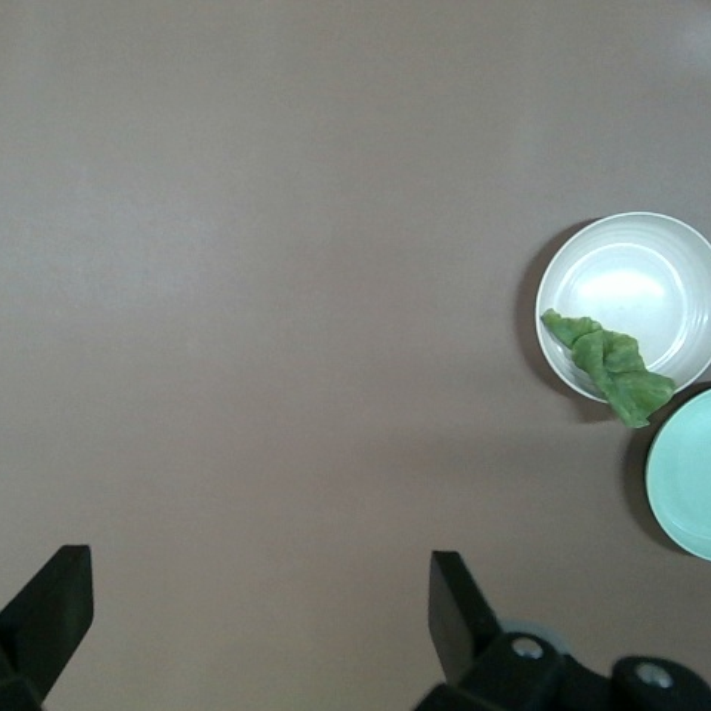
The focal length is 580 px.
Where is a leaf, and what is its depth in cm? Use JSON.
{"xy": [608, 365], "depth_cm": 59.6}
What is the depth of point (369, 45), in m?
0.583
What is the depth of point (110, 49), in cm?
58.7
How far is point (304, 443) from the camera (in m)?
0.629
